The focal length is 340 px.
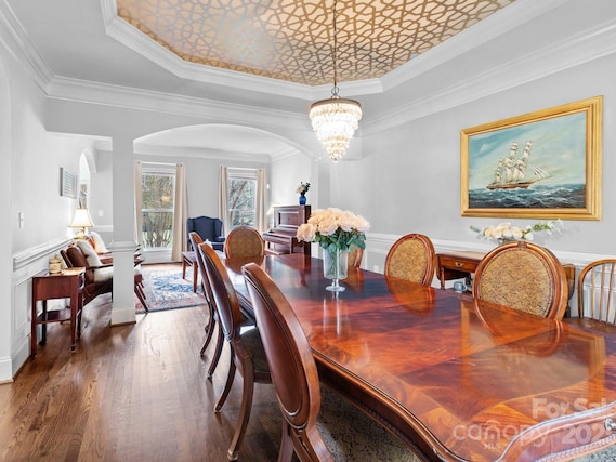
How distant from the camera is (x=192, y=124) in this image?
3.95m

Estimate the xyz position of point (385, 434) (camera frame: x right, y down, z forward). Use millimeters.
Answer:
(250, 658, 1109)

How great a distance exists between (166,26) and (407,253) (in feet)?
8.28

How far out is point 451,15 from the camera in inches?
101

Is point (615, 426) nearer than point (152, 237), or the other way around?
point (615, 426)

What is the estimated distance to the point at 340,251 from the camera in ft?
6.39

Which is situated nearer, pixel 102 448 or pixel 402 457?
pixel 402 457

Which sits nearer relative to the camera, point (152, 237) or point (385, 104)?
point (385, 104)

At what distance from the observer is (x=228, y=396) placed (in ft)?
7.48

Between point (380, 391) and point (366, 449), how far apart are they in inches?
12.3

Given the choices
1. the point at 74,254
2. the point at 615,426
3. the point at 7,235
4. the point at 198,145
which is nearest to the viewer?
the point at 615,426

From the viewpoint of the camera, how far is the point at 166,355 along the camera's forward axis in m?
2.87

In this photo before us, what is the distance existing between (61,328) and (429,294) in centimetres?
370

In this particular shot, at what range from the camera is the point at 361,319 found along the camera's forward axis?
1437mm

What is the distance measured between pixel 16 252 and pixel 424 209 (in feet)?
12.8

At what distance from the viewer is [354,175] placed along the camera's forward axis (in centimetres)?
507

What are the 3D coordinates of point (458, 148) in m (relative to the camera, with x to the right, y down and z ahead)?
(1.57, -0.86, 3.62)

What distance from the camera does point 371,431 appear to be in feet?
3.69

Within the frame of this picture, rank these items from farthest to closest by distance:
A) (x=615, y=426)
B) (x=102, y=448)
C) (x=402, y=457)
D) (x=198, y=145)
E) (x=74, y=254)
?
1. (x=198, y=145)
2. (x=74, y=254)
3. (x=102, y=448)
4. (x=402, y=457)
5. (x=615, y=426)

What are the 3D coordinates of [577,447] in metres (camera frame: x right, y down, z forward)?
(0.62, 0.50, 0.81)

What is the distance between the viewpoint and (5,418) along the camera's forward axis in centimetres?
196

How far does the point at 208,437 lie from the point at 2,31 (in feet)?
9.65

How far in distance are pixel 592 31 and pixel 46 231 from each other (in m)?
5.03
